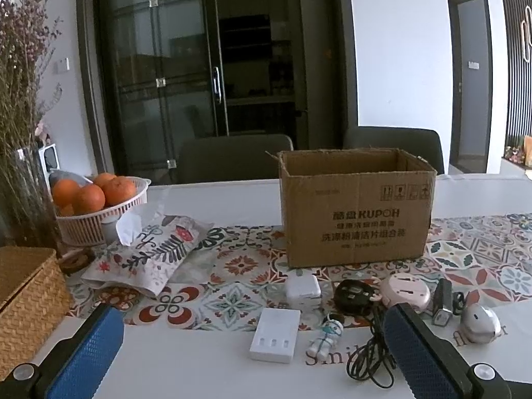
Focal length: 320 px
In the real world, how wide is the white charger at (275, 336)? approx. 1.9 inches
What's the spatial distance between the white charger at (275, 336) and the silver mouse at (478, 324)? approx. 9.7 inches
